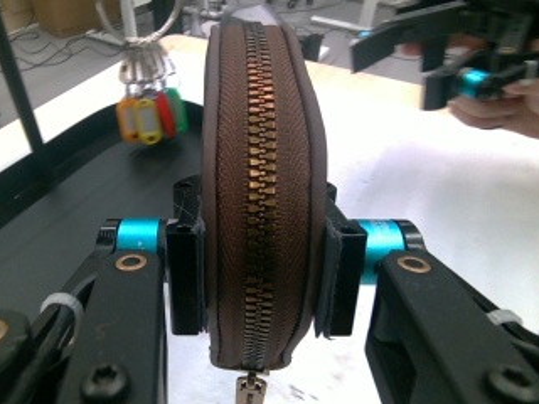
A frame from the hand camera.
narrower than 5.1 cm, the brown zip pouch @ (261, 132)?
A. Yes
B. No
A. Yes

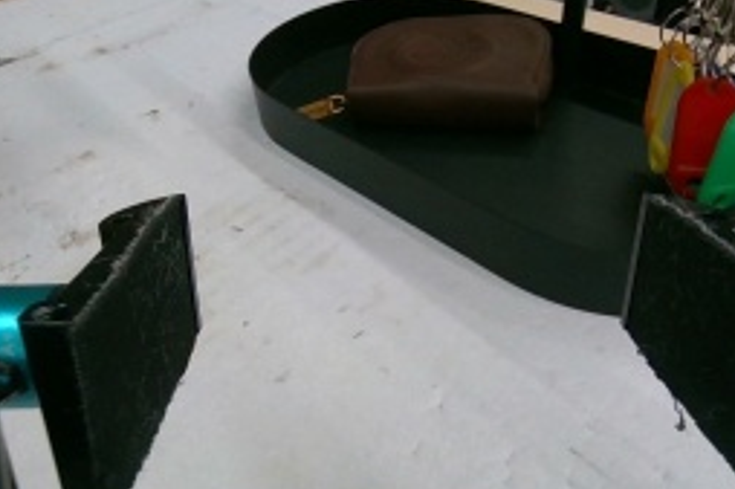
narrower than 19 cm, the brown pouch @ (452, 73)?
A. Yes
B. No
A. Yes

